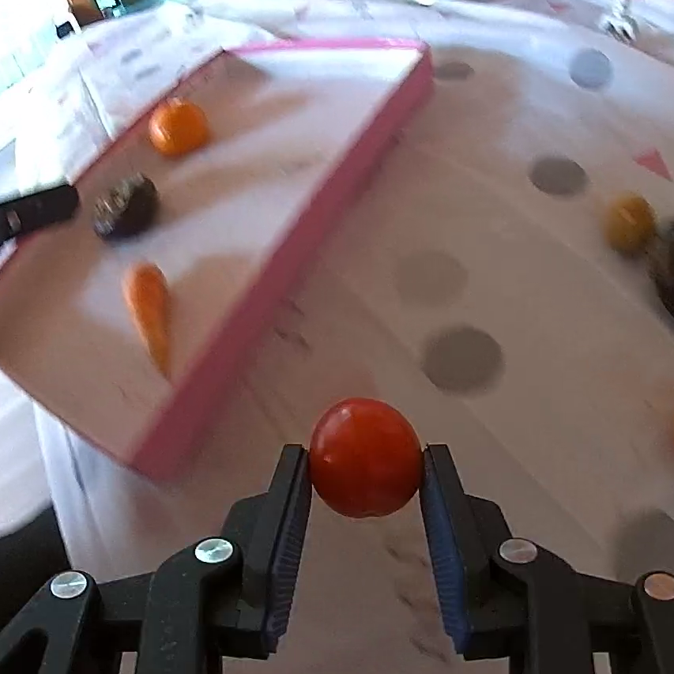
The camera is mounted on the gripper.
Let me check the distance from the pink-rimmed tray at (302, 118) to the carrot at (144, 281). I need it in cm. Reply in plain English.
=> A string stretched from the pink-rimmed tray at (302, 118) to the carrot at (144, 281) would measure 16.1 centimeters.
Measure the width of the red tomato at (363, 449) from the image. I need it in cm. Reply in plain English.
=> Width-wise, the red tomato at (363, 449) comes in at 2.7 centimeters.
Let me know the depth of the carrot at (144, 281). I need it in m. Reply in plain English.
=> The distance between the lens and the carrot at (144, 281) is 0.215 meters.
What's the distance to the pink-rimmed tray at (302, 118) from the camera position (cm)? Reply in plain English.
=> From where the picture was taken, the pink-rimmed tray at (302, 118) is about 30.3 centimeters away.
